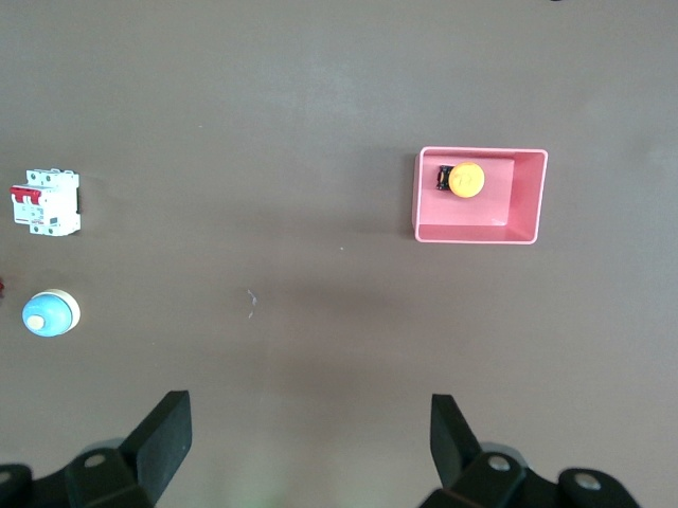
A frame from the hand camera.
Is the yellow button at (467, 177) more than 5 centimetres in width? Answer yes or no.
no
